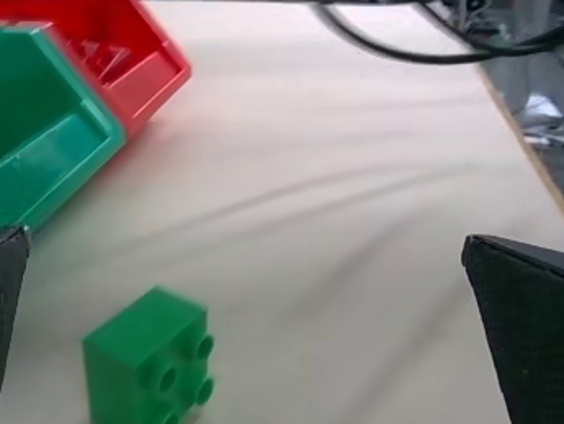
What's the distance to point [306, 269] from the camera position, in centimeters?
25.5 cm
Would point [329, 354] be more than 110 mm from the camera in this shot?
yes
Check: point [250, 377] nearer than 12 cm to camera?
no
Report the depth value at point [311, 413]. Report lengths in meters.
0.187 m
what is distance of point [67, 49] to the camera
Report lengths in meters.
0.293 m
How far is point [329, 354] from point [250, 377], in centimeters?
2.8 cm
